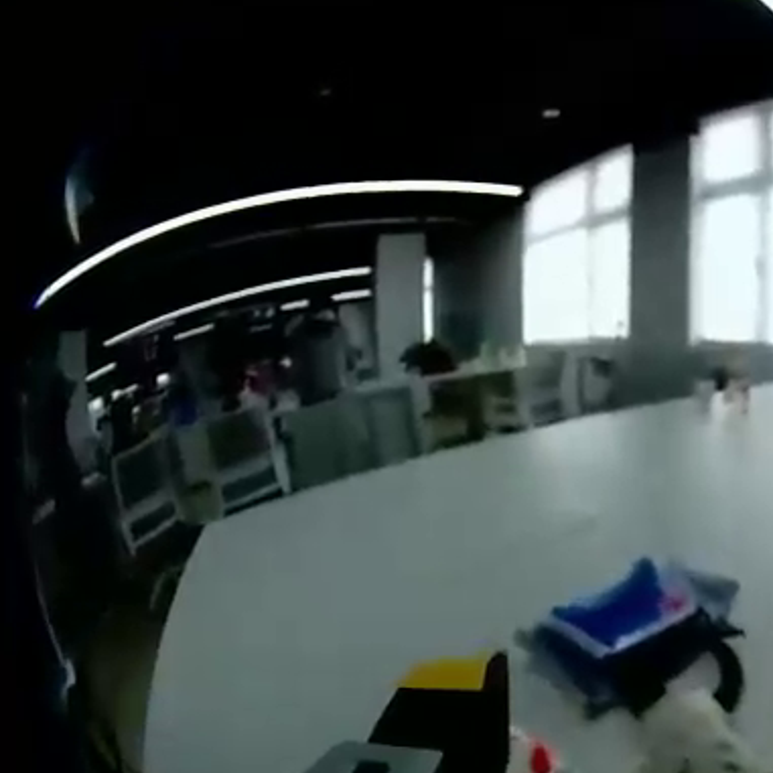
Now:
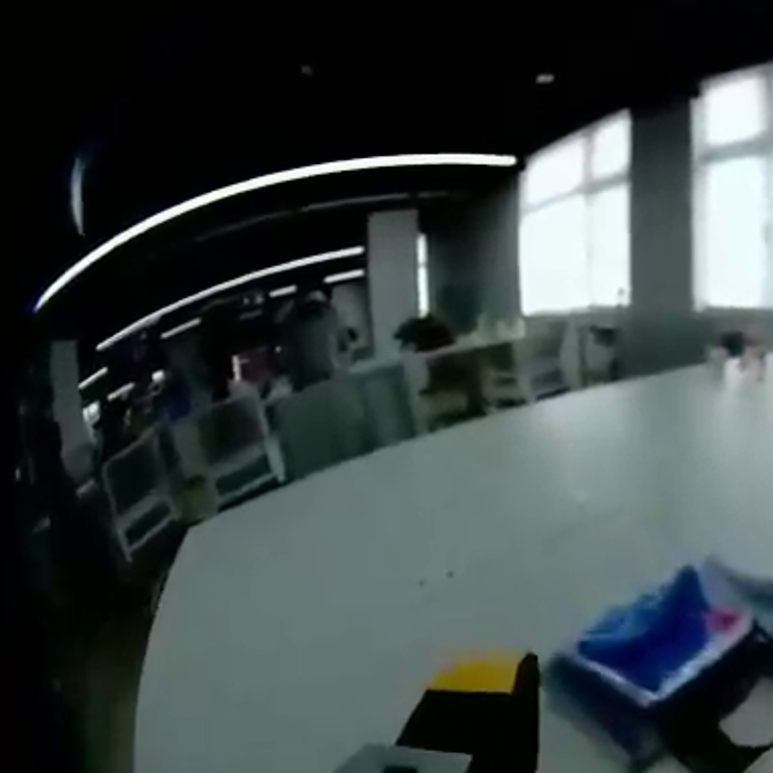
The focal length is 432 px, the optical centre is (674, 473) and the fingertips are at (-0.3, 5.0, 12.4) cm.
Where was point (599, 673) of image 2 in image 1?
[566, 632]
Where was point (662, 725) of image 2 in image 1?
[615, 679]
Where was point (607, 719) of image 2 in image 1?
[572, 672]
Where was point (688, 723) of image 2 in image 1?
[638, 681]
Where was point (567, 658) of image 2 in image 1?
[544, 622]
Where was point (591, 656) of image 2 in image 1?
[562, 617]
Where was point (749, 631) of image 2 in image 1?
[694, 613]
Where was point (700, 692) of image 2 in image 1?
[648, 654]
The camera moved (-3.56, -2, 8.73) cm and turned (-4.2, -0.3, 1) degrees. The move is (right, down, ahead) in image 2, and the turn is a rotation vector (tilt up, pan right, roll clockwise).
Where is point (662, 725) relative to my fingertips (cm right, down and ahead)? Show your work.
Same point in image 1: (615, 679)
Lens distortion: too large to triangulate
Depth by eye: about 25.4 cm
Right of the camera: about -0.8 cm
Down from the camera: about 16.9 cm
Offset = (right, down, depth) - fingertips = (-0.8, 16.9, 25.4) - (-0.3, 5.0, 12.4) = (-0.5, 11.9, 13.0) cm
If I closed now, would that point be between the fingertips? no
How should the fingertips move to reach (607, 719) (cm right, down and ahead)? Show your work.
Same point in image 1: (572, 672)
Lens distortion: too large to triangulate
Depth by eye: about 25.2 cm
Right of the camera: about -4.5 cm
Down from the camera: about 16.4 cm
Offset = (right, down, depth) - fingertips = (-4.5, 16.4, 25.2) - (-0.3, 5.0, 12.4) = (-4.2, 11.4, 12.8) cm
If I closed now, would that point be between the fingertips? no
